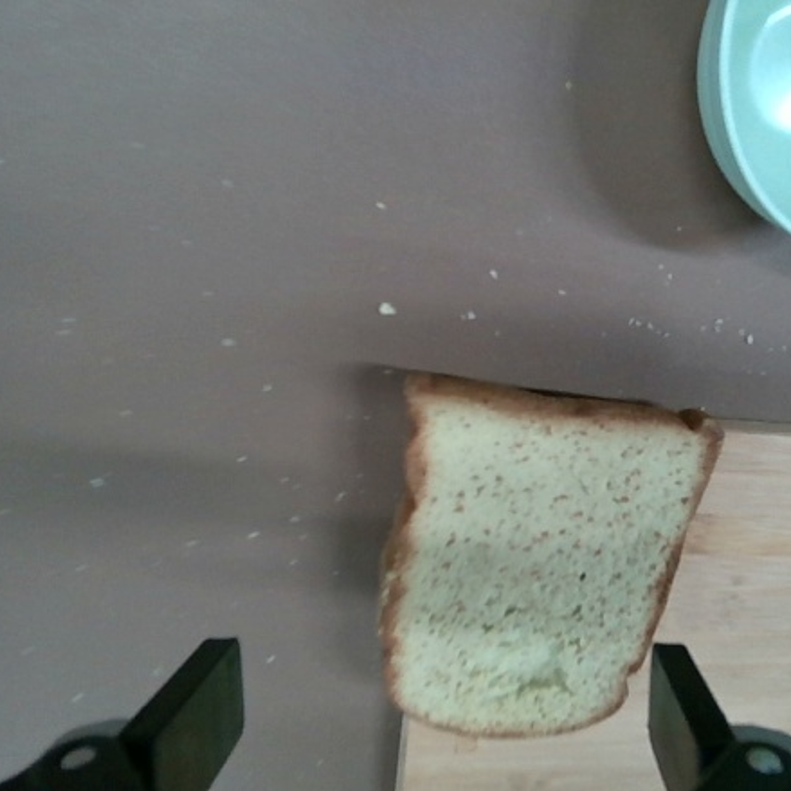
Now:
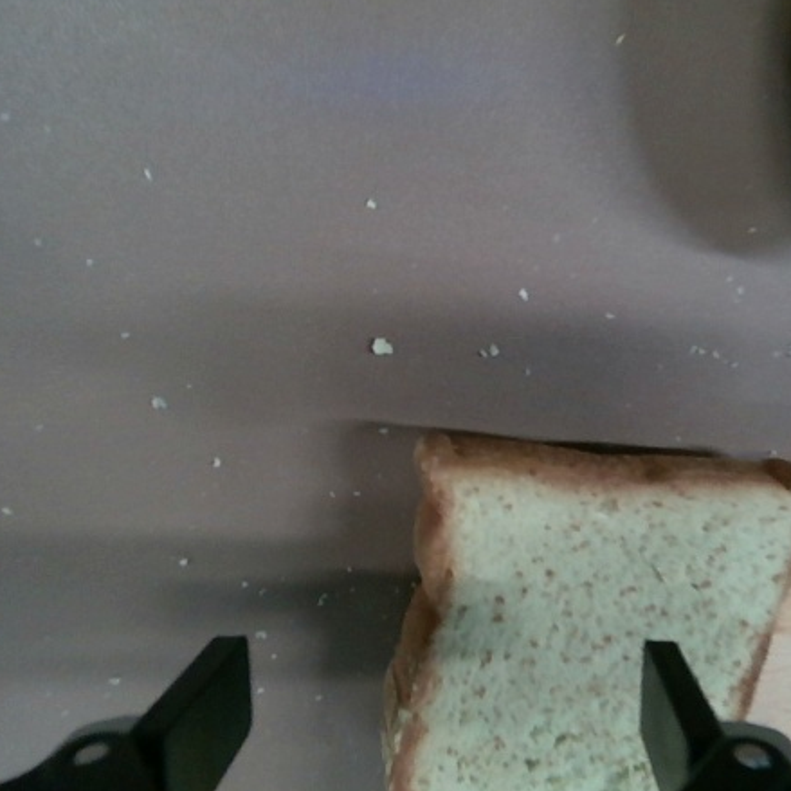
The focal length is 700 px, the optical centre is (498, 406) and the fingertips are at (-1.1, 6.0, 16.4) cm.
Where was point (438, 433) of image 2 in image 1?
[425, 373]
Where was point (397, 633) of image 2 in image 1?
[391, 519]
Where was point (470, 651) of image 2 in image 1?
[439, 532]
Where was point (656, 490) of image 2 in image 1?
[582, 422]
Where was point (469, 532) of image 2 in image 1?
[438, 442]
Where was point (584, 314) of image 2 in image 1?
[542, 290]
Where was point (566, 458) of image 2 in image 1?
[514, 394]
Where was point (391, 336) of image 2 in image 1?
[394, 301]
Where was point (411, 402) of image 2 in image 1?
[408, 352]
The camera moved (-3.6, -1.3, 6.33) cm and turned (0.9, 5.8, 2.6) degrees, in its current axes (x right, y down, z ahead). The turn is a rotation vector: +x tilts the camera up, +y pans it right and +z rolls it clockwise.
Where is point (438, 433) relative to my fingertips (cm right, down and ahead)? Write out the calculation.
Match in image 1: (425, 373)
Lens distortion: small
Without the rotation = (425, 373) rotated by (-0.9, -5.8, -2.6) degrees = (351, 389)
Parallax in x = 351 − 438 = -87 px
Pixels from centre = 351 − 498 = -147 px
Depth = (focal length × move right − pixels from centre × move ahead) / parallax = (700 × (-3.6) − (-147) × 6.33) / (-87) = (-2520 − (-930.51)) / (-87) = -1589.49 / (-87) = 18.3 cm
Right of the camera = (x − centre x) × depth / focal length = (438 − 498) × 18.3 / 700 = -1.6 cm
Down from the camera = (y − centre y) × depth / focal length = (433 − 406) × 18.3 / 700 = 0.7 cm
Offset = (right, down, depth) − fingertips = (-1.6, 0.7, 18.3) − (-1.1, 6.0, 16.4) = (-0.5, -5.3, 1.9) cm
If I closed now, would that point be between the fingertips? no
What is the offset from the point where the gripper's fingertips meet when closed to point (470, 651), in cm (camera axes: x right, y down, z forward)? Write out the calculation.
Match in image 1: (439, 532)
Lens distortion: small
Without the rotation = (439, 532) rotated by (-0.9, -5.8, -2.6) degrees = (373, 549)
Parallax in y = 549 − 651 = -102 px
Pixels from centre = 549 − 406 = 143 px
Depth = (focal length × move down − pixels from centre × move ahead) / parallax = (700 × (-1.3) − 143 × 6.33) / (-102) = (-910 − 905.19) / (-102) = -1815.19 / (-102) = 17.8 cm
Right of the camera = (x − centre x) × depth / focal length = (470 − 498) × 17.8 / 700 = -0.7 cm
Down from the camera = (y − centre y) × depth / focal length = (651 − 406) × 17.8 / 700 = 6.2 cm
Offset = (right, down, depth) − fingertips = (-0.7, 6.2, 17.8) − (-1.1, 6.0, 16.4) = (0.4, 0.2, 1.4) cm
If I closed now, would that point be between the fingertips? maybe
